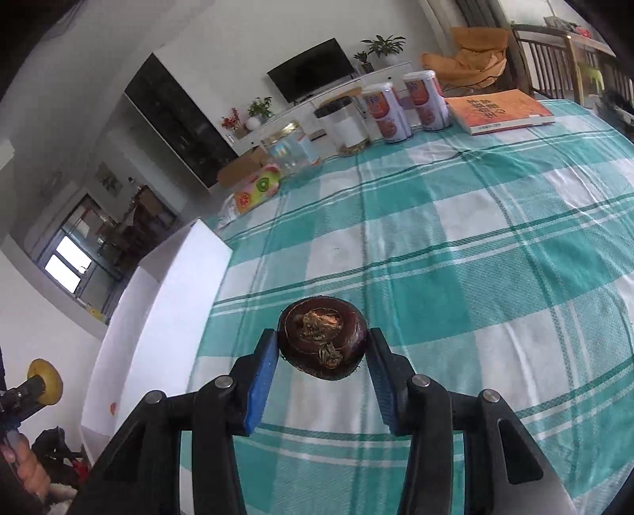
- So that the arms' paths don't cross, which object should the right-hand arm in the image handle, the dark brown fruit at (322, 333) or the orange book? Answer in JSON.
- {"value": "the orange book"}
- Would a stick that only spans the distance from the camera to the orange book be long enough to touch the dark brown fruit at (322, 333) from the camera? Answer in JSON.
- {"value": "yes"}
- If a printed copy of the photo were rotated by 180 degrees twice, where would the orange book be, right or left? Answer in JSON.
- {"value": "right"}
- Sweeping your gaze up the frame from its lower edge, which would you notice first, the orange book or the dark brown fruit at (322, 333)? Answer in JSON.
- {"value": "the dark brown fruit"}
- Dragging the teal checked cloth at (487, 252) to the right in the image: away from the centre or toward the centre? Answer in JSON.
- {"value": "away from the centre"}
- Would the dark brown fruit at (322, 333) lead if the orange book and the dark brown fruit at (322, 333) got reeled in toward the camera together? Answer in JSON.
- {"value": "yes"}
